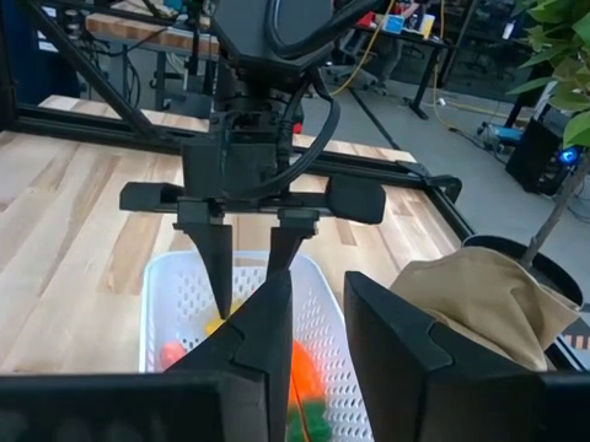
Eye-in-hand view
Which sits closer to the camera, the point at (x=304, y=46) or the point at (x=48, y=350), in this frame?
the point at (x=304, y=46)
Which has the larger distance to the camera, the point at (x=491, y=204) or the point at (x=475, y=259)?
the point at (x=491, y=204)
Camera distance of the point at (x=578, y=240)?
2905 millimeters
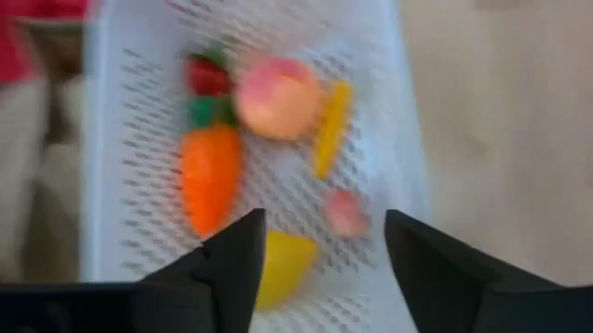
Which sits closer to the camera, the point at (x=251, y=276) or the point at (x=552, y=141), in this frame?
the point at (x=251, y=276)
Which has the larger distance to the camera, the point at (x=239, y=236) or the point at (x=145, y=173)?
the point at (x=145, y=173)
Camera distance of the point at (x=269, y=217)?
213 millimeters
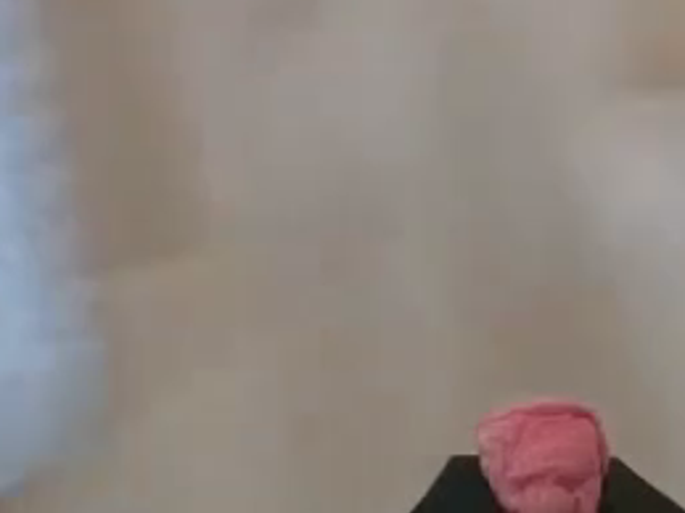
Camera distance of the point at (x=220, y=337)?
181 millimeters
